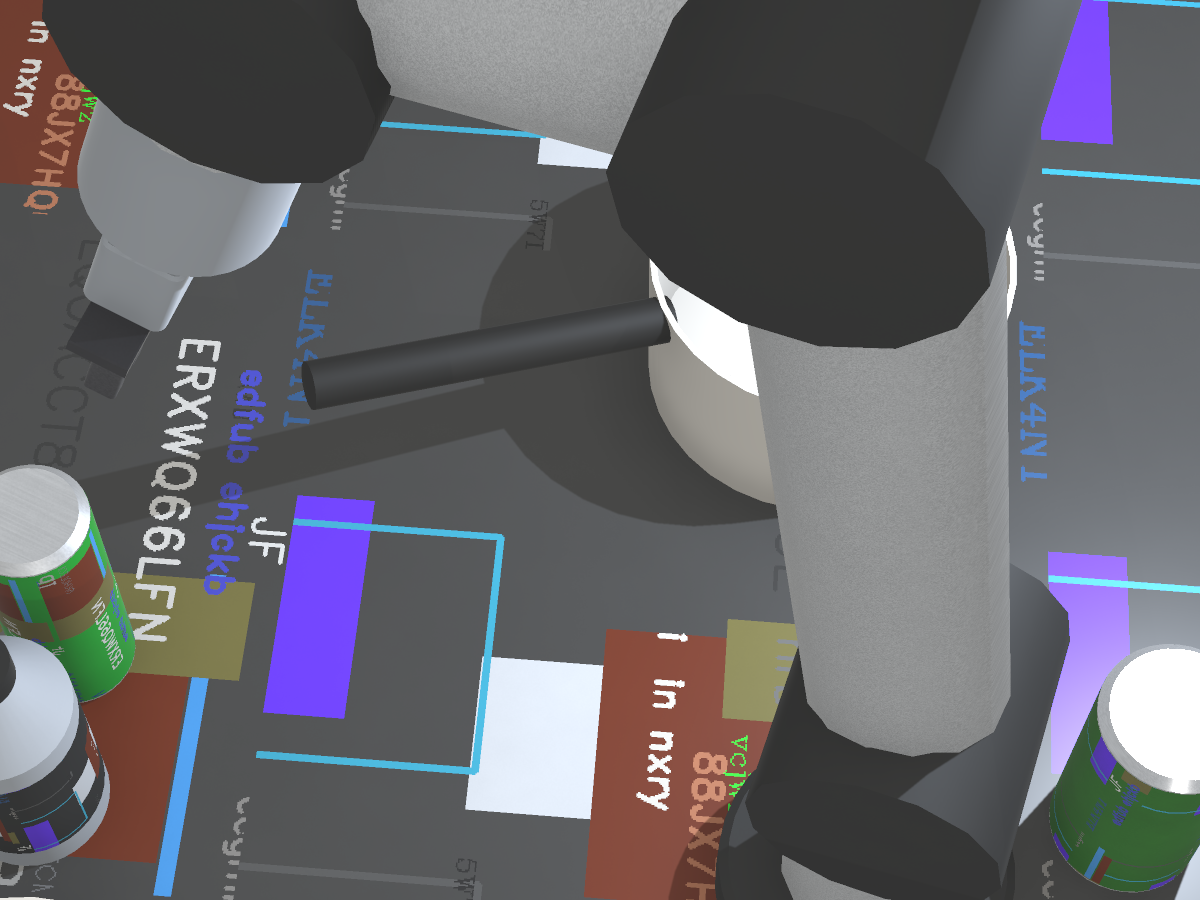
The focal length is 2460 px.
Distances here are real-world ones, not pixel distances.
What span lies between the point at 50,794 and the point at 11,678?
7.0 centimetres

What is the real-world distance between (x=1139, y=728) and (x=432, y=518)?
1.172ft

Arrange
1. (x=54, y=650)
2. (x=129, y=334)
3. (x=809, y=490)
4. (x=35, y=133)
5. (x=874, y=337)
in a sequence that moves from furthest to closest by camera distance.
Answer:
(x=35, y=133), (x=54, y=650), (x=129, y=334), (x=809, y=490), (x=874, y=337)

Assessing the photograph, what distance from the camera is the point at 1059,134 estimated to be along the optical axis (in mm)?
1292

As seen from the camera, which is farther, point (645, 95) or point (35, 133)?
point (35, 133)

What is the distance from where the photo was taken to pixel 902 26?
0.568 metres

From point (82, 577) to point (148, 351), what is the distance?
8.32 inches

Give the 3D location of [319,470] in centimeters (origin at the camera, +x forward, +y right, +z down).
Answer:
(118.4, -13.5, 1.0)

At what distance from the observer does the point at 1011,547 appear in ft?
3.833

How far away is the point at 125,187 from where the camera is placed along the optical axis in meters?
0.754

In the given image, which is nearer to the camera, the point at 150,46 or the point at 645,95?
the point at 645,95

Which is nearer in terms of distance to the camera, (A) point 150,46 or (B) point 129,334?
(A) point 150,46

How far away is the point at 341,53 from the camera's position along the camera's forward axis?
25.03 inches

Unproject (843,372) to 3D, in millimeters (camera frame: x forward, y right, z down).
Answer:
(672, 67, -21)

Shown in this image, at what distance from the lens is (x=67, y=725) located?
1011mm

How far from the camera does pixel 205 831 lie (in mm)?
1091

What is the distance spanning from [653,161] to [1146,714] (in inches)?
19.04

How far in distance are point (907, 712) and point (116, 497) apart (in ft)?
1.579

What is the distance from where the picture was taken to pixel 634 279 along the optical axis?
4.075 feet

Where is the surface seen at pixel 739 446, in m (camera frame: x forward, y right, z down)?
(1.144, 0.065, -0.002)

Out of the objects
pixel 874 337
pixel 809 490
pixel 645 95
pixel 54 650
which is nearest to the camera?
pixel 645 95

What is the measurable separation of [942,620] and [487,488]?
42.6cm

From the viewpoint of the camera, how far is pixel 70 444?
3.901ft
